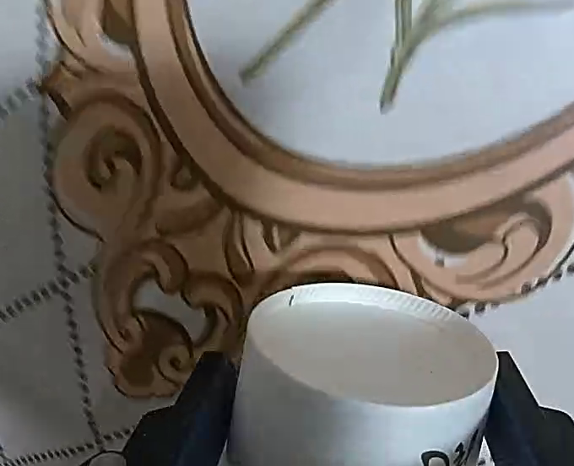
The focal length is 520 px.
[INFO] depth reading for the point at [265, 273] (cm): 12.1
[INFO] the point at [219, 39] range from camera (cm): 10.6
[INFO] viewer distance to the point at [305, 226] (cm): 11.7
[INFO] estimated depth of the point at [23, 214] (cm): 12.4
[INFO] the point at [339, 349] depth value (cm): 9.1
